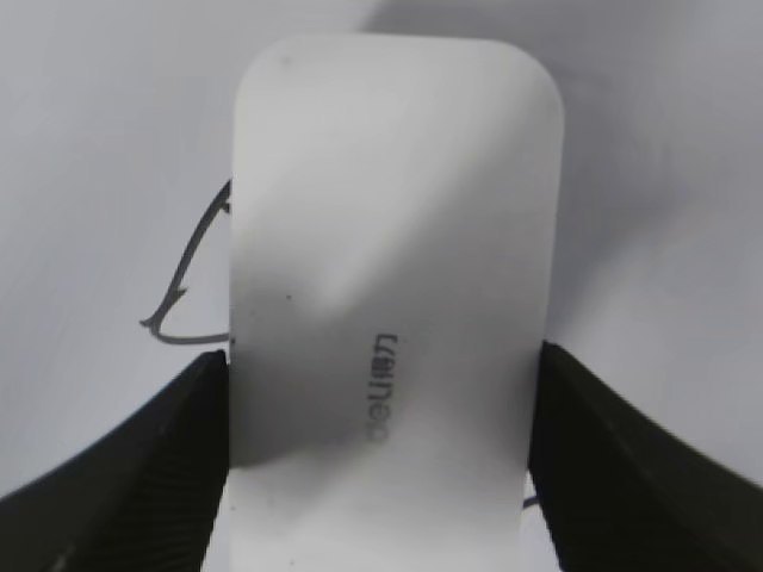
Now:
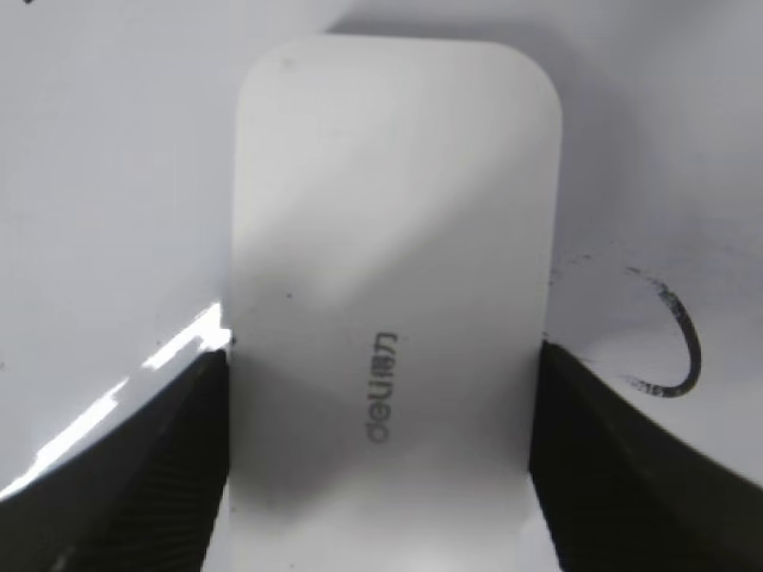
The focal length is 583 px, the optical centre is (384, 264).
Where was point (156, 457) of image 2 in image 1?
on the gripper
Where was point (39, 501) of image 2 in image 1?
on the gripper
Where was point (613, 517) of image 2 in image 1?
on the gripper
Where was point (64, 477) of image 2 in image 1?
on the gripper
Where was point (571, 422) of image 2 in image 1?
on the gripper
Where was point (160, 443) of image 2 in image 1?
on the gripper
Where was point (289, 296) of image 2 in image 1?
moved
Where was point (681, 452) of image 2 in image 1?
on the gripper
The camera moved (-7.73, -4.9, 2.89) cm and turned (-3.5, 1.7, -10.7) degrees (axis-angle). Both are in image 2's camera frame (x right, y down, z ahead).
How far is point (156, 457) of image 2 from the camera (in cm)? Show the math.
In image 1: it moves with the camera, so can't triangulate
Estimated depth ≈ 8.1 cm
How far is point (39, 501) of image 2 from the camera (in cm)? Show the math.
In image 1: it moves with the camera, so can't triangulate
Estimated depth ≈ 7.0 cm
